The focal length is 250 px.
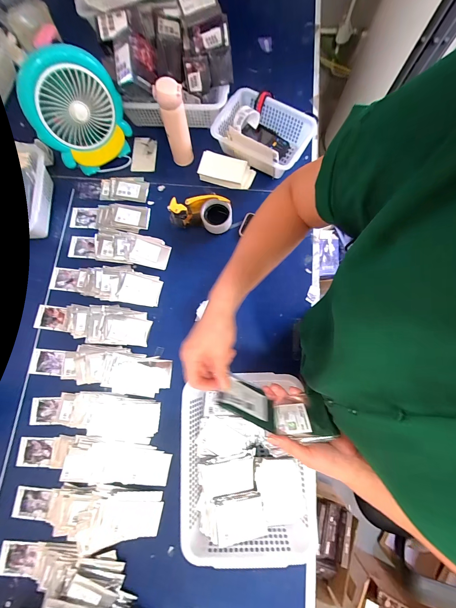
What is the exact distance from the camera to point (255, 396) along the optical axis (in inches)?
15.33

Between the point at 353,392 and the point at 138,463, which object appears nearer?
the point at 353,392

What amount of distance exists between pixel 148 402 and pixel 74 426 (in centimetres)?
18.5

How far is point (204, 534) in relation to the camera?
1.789ft

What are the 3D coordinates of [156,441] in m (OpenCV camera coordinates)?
(-0.179, 0.345, 0.639)

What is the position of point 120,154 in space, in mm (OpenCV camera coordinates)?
(-348, -485, 828)

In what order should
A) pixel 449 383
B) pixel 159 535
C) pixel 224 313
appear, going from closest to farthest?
pixel 449 383, pixel 224 313, pixel 159 535

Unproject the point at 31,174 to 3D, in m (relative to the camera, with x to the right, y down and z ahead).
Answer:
(-0.569, -0.374, 0.738)

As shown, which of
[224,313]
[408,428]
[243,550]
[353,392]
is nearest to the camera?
[408,428]

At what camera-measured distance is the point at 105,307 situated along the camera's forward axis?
69.4 centimetres

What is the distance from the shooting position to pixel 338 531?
1049 mm

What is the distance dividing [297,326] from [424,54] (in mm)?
1308

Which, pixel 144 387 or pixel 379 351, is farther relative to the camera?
pixel 144 387

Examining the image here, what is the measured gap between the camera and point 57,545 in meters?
0.589

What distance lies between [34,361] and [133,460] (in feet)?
1.236

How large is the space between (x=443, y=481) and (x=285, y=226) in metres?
0.312

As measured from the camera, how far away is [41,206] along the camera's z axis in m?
0.726

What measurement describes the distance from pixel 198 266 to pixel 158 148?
0.464m

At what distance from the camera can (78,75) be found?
0.632 m

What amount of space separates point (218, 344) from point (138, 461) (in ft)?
1.547

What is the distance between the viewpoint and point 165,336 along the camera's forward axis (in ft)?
2.285

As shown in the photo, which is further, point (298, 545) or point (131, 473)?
point (131, 473)

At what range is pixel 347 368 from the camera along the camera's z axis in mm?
264
